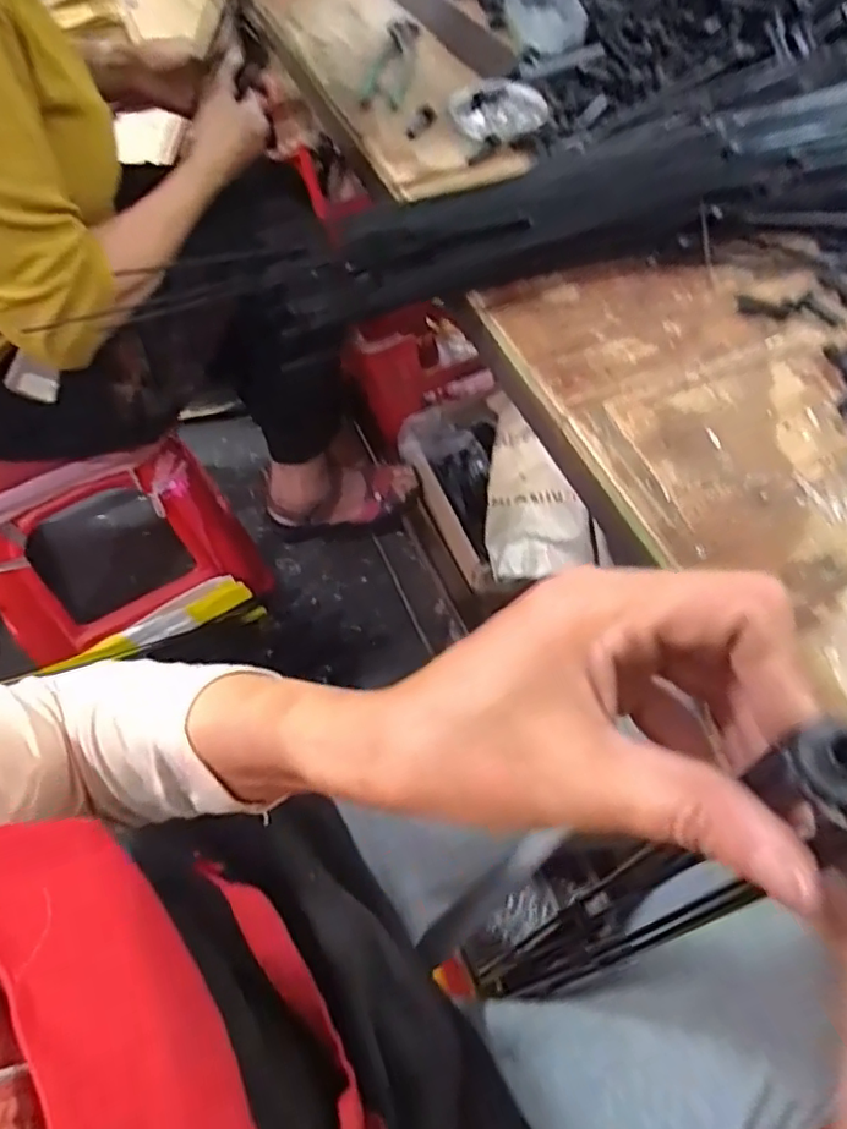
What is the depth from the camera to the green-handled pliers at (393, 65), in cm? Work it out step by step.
Edges: (403, 19), (370, 110)
Physical span across the view ≈ 10.3 cm
Apparent span = √((403 - 370)² + (110 - 19)²) = 97 px
Focal length ≈ 710 px
Depth = focal length · physical span / apparent span = 710 · 10.3 / 97 = 75.4 cm
